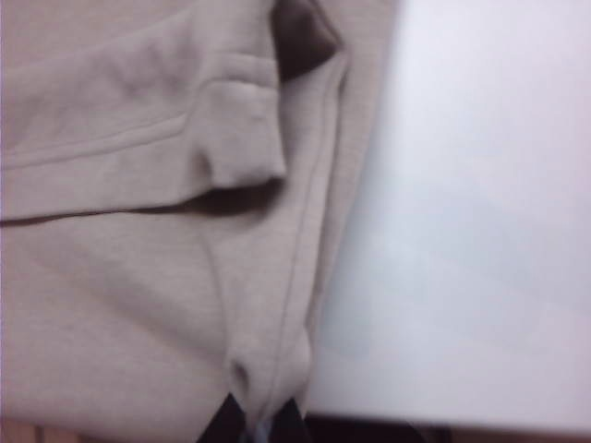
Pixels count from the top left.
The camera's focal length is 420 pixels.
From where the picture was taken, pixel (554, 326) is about 0.104 m away.
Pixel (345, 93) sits 0.114 m from the camera.
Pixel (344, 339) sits 0.122 m from the camera.
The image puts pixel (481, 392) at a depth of 0.109 m.
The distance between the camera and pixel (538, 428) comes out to 0.105 m.
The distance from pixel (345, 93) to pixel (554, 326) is 0.079 m.
